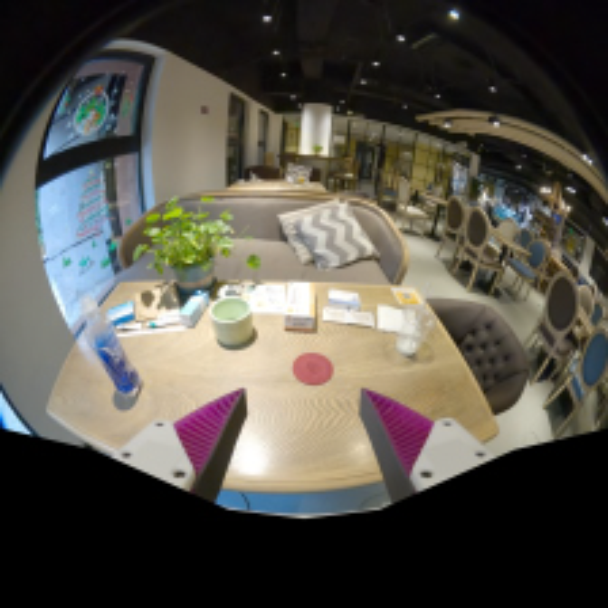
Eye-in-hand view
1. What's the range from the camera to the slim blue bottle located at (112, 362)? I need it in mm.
Around 331 mm
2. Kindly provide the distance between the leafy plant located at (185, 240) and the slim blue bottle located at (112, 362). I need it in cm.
Around 37.8 cm
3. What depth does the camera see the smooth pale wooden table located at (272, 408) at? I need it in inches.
Around 16.7 in
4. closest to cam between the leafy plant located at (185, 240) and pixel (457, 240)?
The leafy plant located at (185, 240)
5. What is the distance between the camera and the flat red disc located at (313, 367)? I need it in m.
Around 0.514 m
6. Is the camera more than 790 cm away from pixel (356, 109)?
No
